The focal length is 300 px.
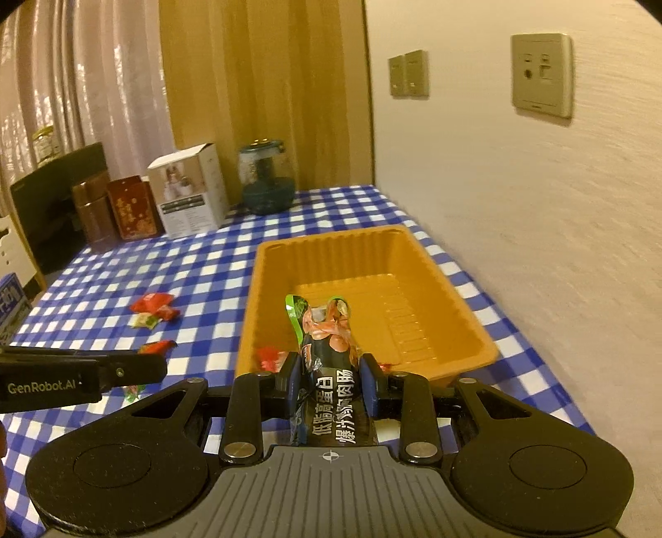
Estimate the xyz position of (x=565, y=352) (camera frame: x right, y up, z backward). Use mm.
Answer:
(247, -69, -247)

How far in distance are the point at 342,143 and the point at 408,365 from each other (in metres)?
0.62

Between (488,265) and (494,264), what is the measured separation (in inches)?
0.57

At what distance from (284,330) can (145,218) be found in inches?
20.93

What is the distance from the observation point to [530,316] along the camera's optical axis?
0.998 ft

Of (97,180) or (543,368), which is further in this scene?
(97,180)

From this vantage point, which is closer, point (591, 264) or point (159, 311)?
point (591, 264)

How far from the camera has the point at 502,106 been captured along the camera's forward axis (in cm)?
26.9

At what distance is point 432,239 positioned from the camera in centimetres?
54.1

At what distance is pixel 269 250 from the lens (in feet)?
1.39

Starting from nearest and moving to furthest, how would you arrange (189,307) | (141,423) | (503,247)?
(141,423)
(503,247)
(189,307)

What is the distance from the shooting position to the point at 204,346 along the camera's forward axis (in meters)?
0.36

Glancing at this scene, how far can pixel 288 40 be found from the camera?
22.27 inches

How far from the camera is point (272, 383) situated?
9.6 centimetres

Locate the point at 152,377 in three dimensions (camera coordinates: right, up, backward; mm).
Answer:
(-95, -49, -143)

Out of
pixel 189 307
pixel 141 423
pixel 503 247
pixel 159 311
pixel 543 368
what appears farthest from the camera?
pixel 189 307

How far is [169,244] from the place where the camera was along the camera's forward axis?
2.075 feet

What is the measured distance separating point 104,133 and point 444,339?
6.113 ft

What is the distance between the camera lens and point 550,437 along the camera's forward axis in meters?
0.05

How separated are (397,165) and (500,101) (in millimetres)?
371

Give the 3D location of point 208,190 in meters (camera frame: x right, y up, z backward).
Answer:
(-0.257, 0.205, -0.609)

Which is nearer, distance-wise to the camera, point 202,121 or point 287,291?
point 287,291

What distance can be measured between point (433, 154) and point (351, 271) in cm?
24.7
